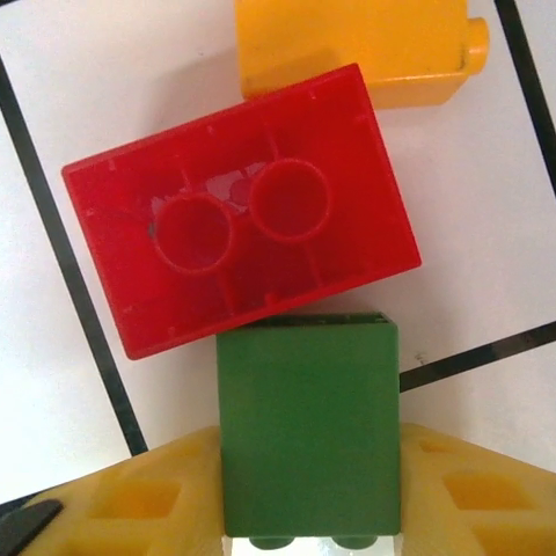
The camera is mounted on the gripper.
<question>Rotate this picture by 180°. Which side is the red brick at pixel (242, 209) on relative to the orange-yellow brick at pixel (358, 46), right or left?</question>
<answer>right</answer>
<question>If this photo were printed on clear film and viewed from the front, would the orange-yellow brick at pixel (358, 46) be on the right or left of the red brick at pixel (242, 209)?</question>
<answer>right</answer>
